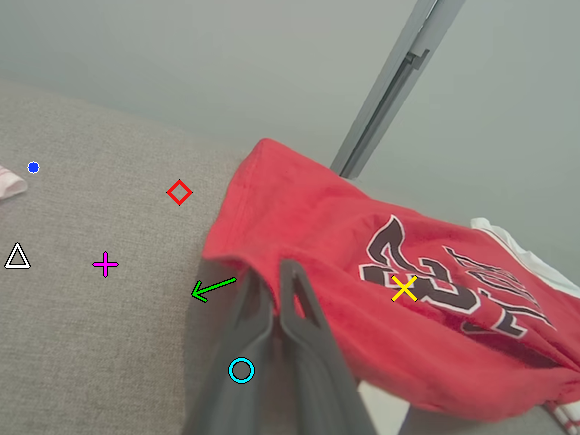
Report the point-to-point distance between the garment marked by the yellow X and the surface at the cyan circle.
roughly 19.6 cm
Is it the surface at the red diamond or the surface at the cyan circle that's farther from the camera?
the surface at the red diamond
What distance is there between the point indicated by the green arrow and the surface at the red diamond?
roughly 9.7 cm
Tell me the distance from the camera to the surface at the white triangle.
roughly 17.7 cm
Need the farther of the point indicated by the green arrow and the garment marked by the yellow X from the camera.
the garment marked by the yellow X
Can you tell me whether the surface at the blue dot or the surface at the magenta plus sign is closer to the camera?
the surface at the magenta plus sign
